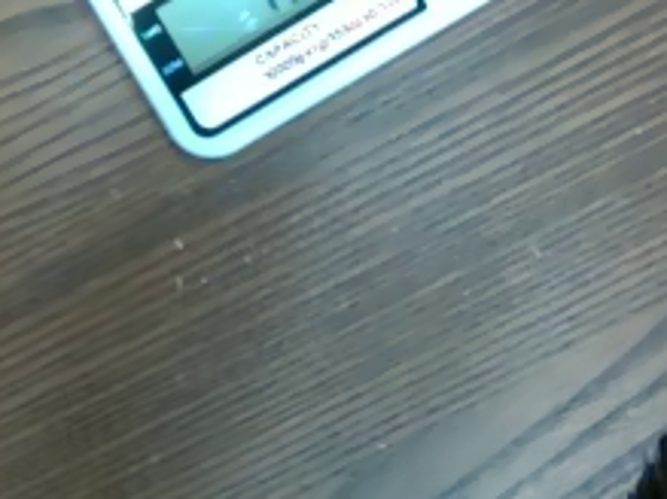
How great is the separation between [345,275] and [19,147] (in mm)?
98

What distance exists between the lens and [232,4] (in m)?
0.251

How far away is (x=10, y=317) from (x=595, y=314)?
0.163 m

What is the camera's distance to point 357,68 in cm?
26.0

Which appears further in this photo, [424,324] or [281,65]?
[424,324]

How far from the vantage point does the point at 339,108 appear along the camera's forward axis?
0.275 meters

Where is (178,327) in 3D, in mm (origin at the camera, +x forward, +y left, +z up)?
(279, 44, -22)

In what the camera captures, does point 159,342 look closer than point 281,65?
No

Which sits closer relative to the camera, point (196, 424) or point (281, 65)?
point (281, 65)

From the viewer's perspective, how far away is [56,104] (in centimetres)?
26.6

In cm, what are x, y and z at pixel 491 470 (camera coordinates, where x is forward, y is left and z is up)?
(29.3, -4.2, -6.1)

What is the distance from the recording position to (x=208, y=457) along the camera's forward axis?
0.934ft

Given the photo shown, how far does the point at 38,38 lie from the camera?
0.263 m

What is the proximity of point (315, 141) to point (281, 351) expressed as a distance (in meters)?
0.059

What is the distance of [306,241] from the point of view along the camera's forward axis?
279 millimetres

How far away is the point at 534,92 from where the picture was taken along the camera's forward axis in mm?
280

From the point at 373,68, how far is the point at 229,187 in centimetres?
5.1

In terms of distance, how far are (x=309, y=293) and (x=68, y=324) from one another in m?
0.068

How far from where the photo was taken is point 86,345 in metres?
0.277

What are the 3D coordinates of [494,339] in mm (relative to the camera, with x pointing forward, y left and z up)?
(288, -43, -24)

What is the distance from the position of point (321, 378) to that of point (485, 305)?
0.050m
